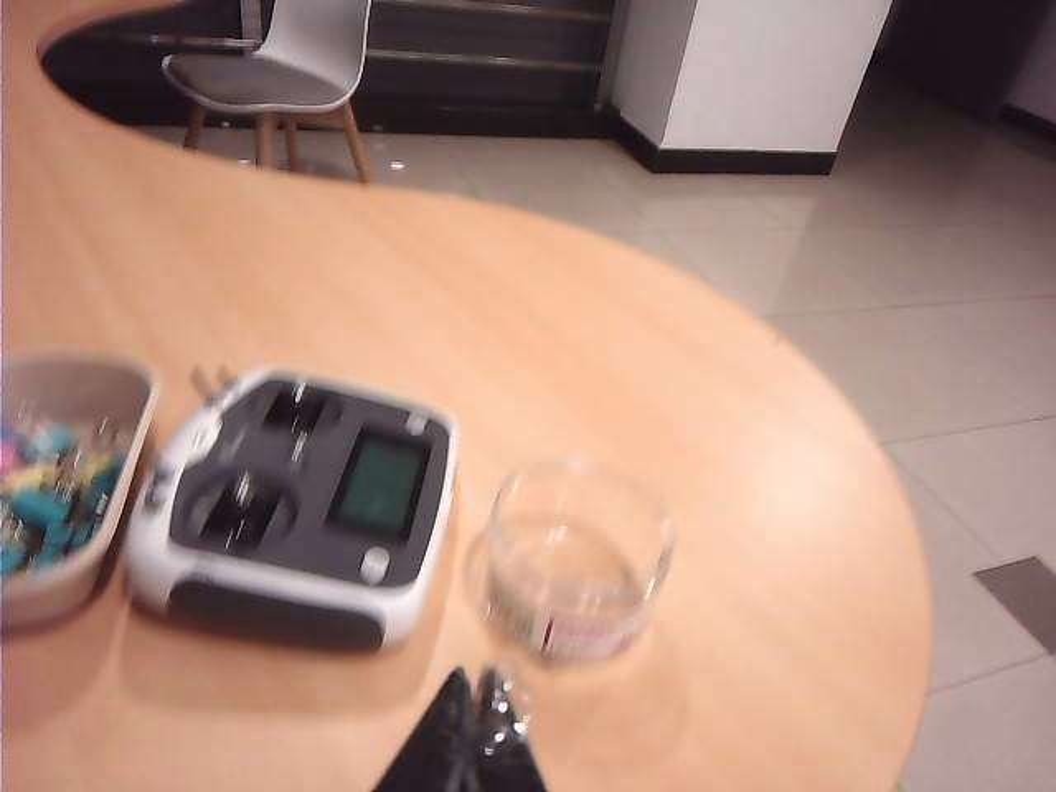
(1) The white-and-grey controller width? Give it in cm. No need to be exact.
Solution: 15
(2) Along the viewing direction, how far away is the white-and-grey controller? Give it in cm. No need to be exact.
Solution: 39
